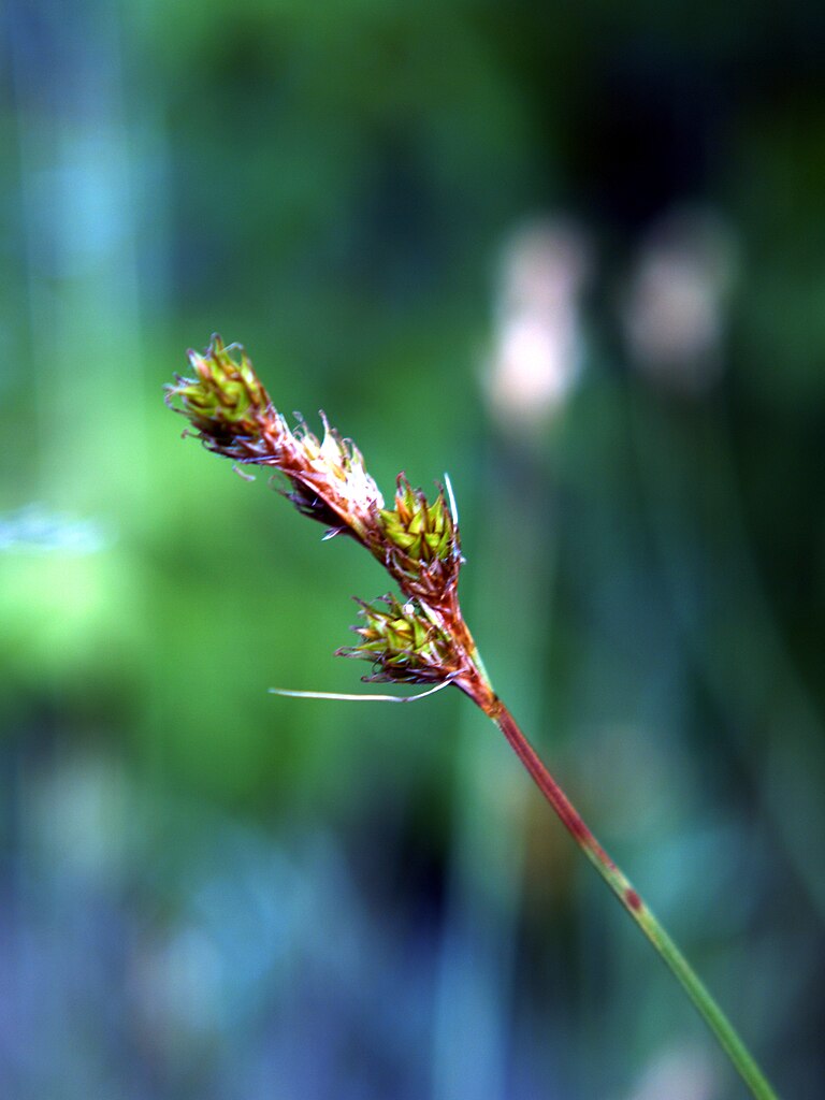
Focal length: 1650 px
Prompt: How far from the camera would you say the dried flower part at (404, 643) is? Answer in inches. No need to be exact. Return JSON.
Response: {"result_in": 4}

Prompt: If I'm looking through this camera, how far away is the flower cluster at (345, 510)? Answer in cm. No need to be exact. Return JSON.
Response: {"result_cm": 11}

